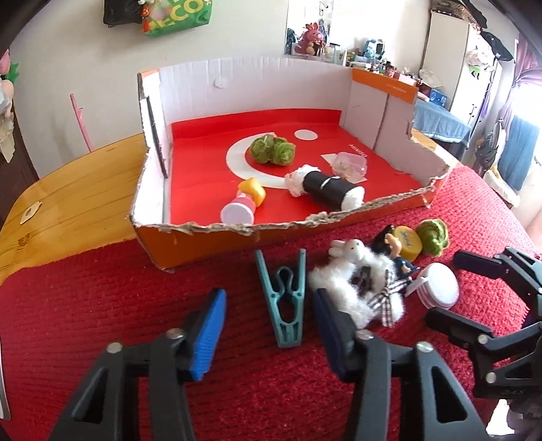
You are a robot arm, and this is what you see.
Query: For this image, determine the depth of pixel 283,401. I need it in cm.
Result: about 8.4 cm
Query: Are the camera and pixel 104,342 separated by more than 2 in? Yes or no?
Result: yes
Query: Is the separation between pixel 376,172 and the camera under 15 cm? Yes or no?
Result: no
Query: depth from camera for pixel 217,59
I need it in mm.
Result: about 214 mm
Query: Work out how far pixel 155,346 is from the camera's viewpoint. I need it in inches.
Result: about 2.4 in
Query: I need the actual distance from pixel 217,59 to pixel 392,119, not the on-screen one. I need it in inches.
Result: about 9.2 in
